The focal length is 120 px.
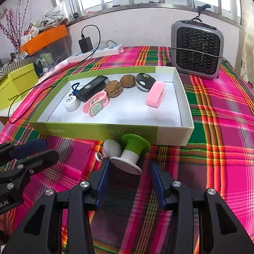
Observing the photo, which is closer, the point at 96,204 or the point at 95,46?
the point at 96,204

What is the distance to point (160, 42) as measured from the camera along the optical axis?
1.474 feet

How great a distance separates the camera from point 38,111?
6.92 inches

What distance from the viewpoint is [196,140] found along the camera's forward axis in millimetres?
134

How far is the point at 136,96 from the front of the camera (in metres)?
0.20

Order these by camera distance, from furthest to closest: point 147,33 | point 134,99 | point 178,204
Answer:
1. point 147,33
2. point 134,99
3. point 178,204

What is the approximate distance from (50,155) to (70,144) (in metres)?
0.05

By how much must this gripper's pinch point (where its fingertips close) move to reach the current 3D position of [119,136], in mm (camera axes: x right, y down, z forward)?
(-11, -30, 7)

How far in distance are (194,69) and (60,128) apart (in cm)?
27.3

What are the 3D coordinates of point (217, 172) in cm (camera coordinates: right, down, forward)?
(10.5, 5.1, 10.3)

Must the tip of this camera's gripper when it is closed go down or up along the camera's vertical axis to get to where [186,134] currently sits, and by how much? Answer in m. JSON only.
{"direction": "up", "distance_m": 0.034}

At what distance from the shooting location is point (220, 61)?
0.547ft

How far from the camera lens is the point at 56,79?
339 mm

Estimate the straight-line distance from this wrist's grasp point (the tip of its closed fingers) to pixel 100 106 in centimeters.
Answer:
10.4

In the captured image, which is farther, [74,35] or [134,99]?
[74,35]

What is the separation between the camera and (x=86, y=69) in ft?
1.09

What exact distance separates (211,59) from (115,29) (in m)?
0.49

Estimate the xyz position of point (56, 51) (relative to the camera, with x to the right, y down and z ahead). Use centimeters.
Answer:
(-36.6, -39.8, 45.4)

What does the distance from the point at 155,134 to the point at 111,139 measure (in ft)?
0.16

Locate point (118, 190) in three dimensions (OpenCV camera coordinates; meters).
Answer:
(-0.009, 0.066, 0.113)

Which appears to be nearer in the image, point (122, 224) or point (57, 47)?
point (122, 224)

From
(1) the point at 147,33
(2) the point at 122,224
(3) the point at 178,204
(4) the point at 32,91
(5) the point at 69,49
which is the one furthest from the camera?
(5) the point at 69,49

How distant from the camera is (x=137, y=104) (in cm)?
18.8

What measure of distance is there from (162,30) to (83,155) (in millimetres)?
584

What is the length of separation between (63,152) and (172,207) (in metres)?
0.15

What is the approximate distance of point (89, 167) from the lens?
13.4 cm

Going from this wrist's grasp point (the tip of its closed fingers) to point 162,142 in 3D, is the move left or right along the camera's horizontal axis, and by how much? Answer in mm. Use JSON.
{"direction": "right", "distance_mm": 36}
